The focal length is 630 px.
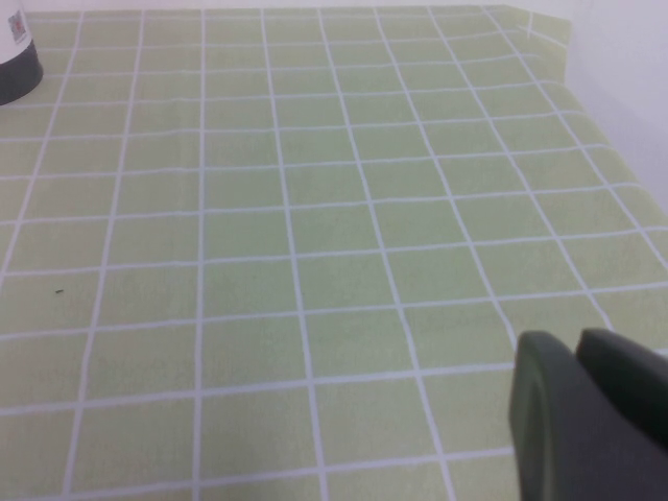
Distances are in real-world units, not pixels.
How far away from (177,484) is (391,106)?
11.87 inches

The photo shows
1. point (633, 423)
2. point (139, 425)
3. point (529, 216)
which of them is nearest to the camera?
point (633, 423)

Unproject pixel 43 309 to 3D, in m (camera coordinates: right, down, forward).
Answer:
(-0.139, 0.026, 0.311)

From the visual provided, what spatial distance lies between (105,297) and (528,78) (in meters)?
0.353

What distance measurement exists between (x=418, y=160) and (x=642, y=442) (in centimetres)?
34.4

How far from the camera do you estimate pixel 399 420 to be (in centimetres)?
27.4

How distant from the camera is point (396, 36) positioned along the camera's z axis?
0.525m

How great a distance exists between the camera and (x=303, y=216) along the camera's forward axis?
0.367 m

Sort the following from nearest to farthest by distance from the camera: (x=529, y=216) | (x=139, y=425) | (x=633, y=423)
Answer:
(x=633, y=423), (x=139, y=425), (x=529, y=216)

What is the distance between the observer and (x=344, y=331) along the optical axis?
0.308 metres

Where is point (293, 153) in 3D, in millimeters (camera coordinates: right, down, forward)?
(-20, -68, 409)

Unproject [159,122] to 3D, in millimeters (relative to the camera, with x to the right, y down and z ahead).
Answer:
(-113, -92, 428)

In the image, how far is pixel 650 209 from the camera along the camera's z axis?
38.6 centimetres

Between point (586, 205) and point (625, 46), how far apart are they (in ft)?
0.545

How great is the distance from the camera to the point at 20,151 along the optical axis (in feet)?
1.313

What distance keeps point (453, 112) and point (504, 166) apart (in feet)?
0.214

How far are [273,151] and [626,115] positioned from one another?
0.873 feet

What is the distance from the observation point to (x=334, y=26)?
53.0 cm

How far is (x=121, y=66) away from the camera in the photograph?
47.5 centimetres

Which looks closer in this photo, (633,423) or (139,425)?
(633,423)

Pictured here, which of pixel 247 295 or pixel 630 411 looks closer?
pixel 630 411

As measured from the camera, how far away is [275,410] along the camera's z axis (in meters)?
0.276

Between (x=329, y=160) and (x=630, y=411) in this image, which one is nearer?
(x=630, y=411)
